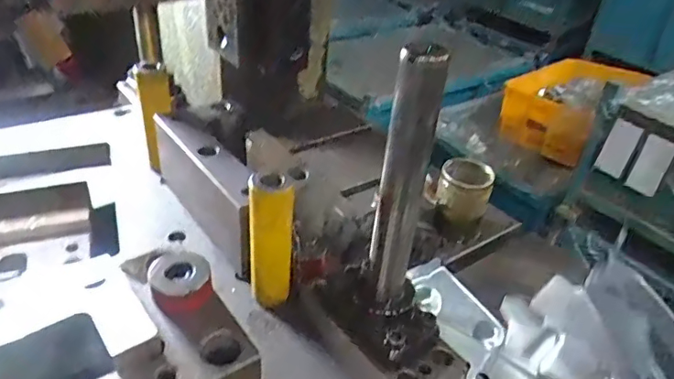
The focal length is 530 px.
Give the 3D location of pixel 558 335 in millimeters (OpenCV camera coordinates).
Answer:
(190, 125, 451)

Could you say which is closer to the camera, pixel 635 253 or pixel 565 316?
pixel 565 316

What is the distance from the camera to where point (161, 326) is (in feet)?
1.20

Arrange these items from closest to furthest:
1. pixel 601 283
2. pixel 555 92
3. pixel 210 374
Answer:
1. pixel 210 374
2. pixel 601 283
3. pixel 555 92

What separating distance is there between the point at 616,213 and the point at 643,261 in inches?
6.29

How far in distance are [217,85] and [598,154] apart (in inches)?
46.55

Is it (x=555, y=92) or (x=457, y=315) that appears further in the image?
(x=555, y=92)

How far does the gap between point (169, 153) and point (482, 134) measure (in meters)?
2.19

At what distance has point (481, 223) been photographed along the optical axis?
2.864 ft

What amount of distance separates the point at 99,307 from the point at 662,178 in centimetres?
166.7

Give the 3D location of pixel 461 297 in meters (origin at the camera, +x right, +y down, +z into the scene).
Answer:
(0.162, 0.142, 0.687)

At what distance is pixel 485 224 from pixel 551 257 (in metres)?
0.11

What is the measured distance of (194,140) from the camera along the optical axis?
0.59 meters

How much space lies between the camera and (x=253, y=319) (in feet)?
1.68

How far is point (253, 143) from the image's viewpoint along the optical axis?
1.01 m

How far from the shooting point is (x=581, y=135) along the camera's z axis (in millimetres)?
2274

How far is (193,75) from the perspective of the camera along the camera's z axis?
43.55 inches

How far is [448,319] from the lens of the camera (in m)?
0.66

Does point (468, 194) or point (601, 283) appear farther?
point (468, 194)

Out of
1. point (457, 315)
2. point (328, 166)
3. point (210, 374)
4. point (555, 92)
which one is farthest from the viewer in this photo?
point (555, 92)

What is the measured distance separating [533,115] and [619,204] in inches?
23.26

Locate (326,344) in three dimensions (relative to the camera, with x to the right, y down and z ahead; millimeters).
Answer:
(-10, 147, 499)

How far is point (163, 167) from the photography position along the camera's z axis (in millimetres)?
671
